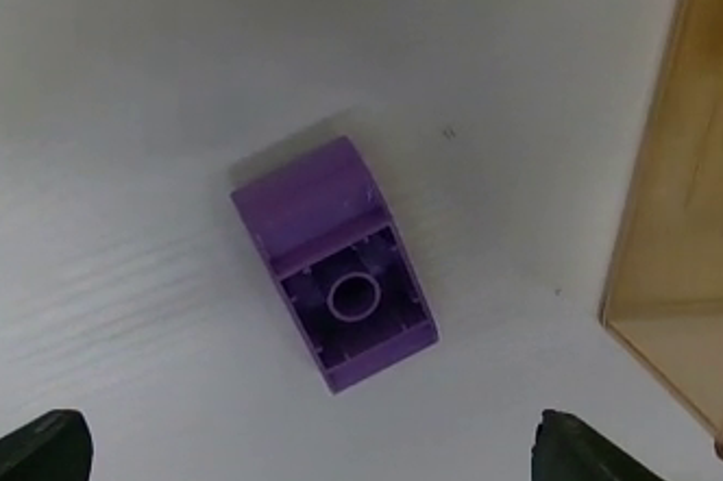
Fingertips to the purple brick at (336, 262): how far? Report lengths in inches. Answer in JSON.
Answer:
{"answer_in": 2.6}
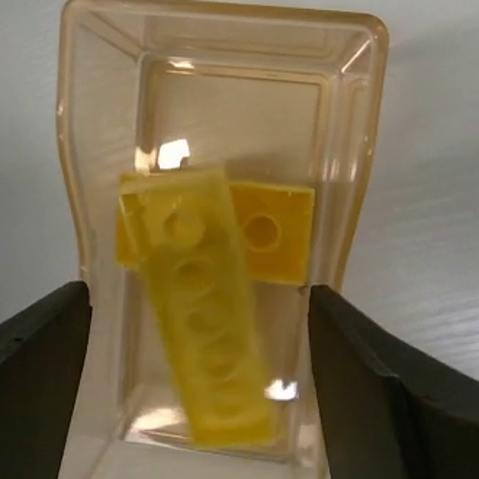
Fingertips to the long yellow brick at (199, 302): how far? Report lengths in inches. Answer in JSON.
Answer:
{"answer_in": 0.9}
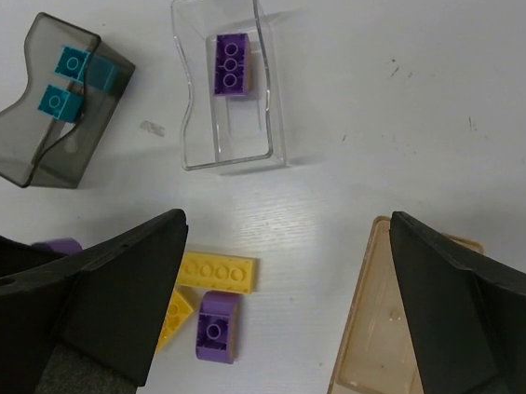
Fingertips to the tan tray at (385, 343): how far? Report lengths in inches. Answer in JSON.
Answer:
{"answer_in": 9.1}
